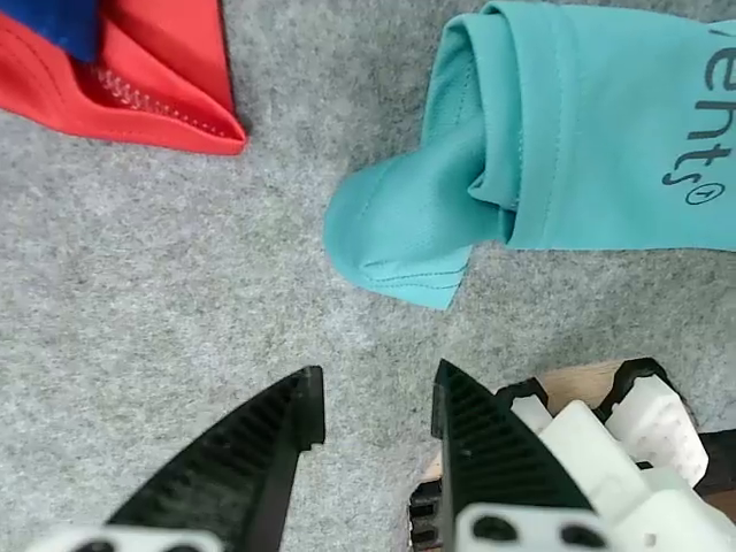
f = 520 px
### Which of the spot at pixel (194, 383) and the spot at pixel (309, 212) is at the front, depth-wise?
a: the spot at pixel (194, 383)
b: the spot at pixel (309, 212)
b: the spot at pixel (309, 212)

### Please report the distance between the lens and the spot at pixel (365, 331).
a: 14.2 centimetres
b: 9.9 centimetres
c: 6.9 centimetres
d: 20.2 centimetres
d: 20.2 centimetres

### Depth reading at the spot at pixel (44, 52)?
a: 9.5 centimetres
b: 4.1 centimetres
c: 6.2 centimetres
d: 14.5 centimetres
d: 14.5 centimetres

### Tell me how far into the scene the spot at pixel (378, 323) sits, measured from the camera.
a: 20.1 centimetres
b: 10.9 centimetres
a: 20.1 centimetres

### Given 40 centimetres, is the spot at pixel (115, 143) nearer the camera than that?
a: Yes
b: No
a: Yes

